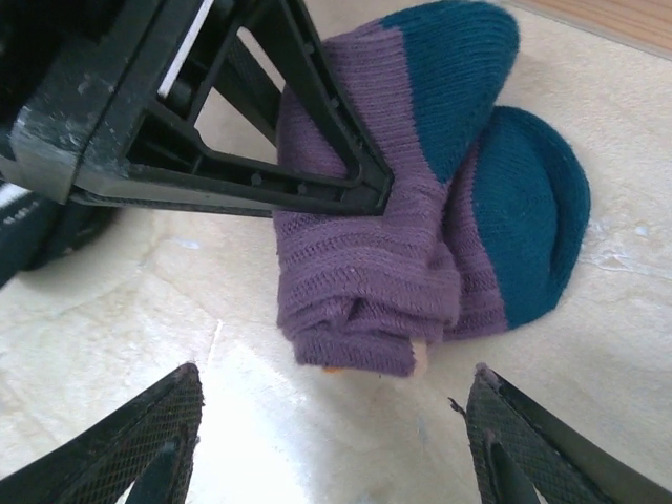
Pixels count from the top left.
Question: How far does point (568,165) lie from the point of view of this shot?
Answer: Close to 0.133 m.

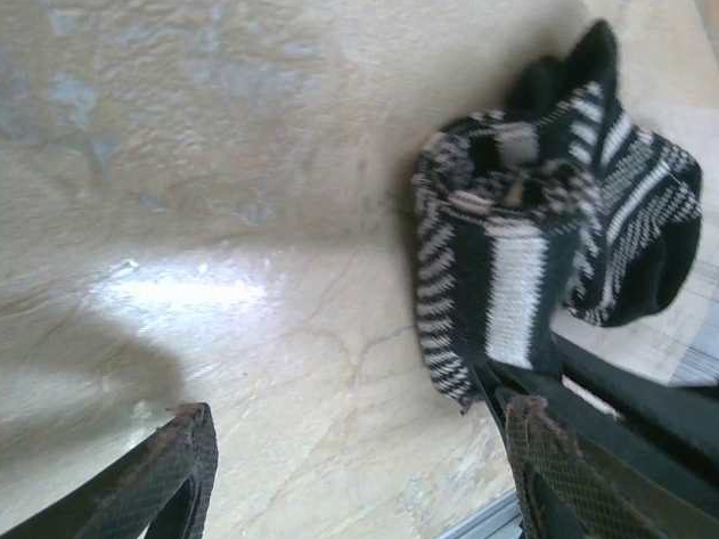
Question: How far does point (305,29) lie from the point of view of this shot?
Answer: Close to 0.084 m.

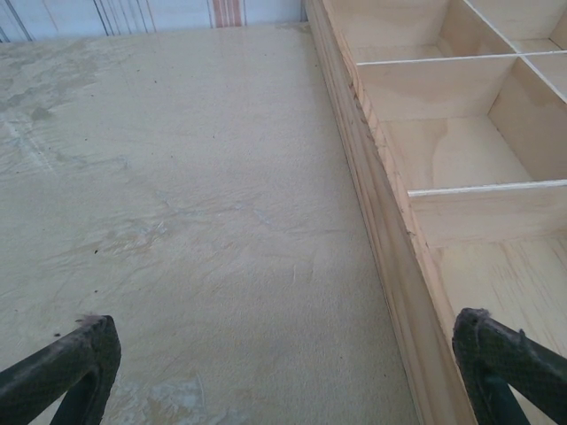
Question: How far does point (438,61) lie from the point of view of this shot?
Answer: Close to 0.217 m.

